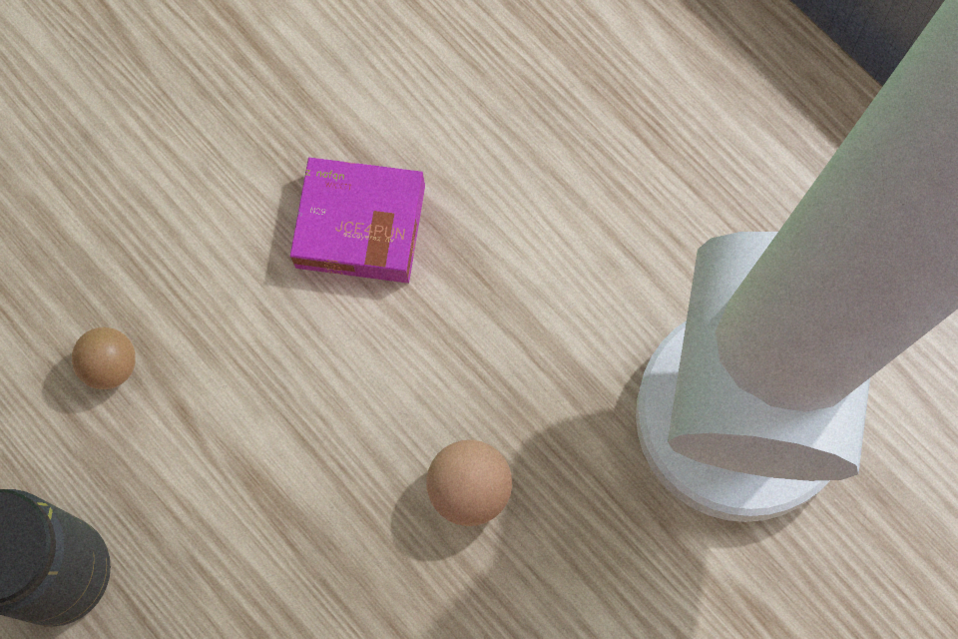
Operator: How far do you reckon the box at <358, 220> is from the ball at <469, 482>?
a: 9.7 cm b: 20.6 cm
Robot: b
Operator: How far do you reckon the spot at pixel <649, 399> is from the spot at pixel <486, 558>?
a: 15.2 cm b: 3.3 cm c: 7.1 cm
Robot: a
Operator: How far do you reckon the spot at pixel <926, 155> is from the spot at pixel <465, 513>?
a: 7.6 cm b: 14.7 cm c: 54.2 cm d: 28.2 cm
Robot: c
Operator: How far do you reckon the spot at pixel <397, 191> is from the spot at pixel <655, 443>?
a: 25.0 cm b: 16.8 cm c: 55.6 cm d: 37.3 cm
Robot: a
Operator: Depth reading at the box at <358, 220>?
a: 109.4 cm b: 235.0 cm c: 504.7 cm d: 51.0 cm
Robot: a
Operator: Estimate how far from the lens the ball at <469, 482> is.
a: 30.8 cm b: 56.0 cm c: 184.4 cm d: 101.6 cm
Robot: d
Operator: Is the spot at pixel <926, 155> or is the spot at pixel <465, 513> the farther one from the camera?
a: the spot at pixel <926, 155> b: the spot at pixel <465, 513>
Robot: b
